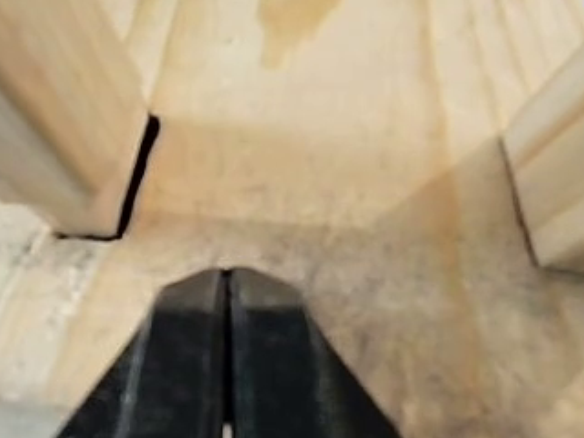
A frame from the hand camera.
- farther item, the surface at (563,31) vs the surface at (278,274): the surface at (563,31)
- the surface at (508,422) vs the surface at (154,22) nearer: the surface at (508,422)
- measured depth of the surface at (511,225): 11.7cm
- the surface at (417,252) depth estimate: 11.1cm
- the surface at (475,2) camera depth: 17.2cm
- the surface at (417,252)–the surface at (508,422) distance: 3.4cm
